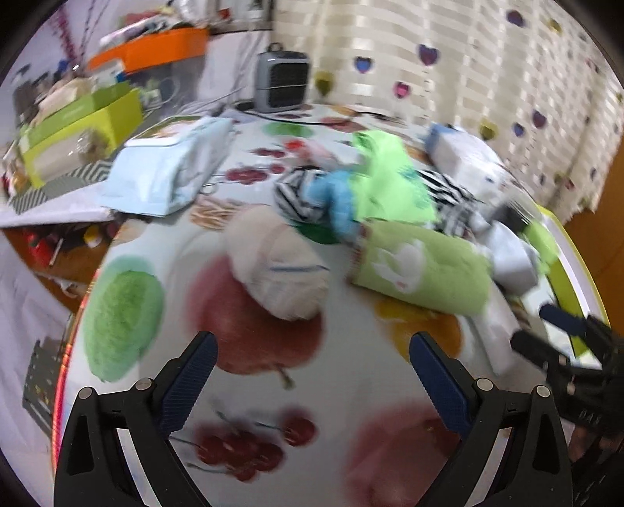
Where in the image do you see a beige rolled cloth, and how far from the camera (in cm)?
column 281, row 268, 12.6 cm
Compare the depth of the surface at column 108, row 307 and the surface at column 210, row 367; which is closer to the camera?
The surface at column 210, row 367.
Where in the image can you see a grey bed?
No grey bed in view.
Find a pale blue bag. Give the pixel, then the depth in cm.
column 171, row 167, 15.8 cm
How far is the surface at column 432, row 388 from where the picture was taken?
8.1 cm.
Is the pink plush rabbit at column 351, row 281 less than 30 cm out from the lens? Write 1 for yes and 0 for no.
Pink plush rabbit not visible.
